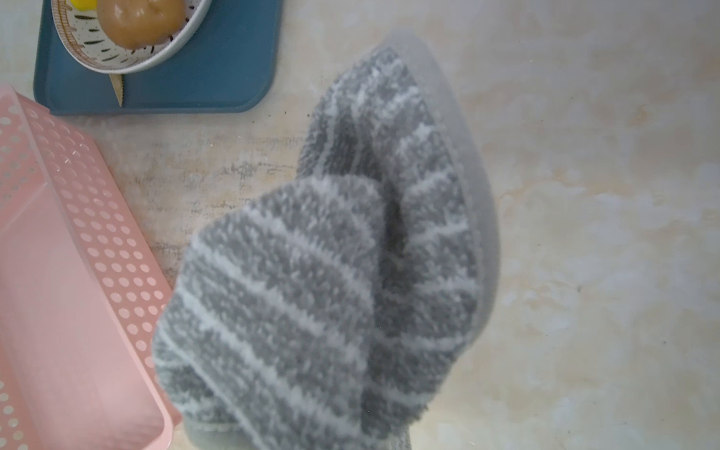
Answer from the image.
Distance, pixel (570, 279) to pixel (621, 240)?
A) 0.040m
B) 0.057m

A

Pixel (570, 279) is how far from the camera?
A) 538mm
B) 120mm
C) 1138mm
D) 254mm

D

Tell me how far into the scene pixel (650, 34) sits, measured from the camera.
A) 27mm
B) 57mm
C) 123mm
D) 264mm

D

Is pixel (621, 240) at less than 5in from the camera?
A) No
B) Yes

A

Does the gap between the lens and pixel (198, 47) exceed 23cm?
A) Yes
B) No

A

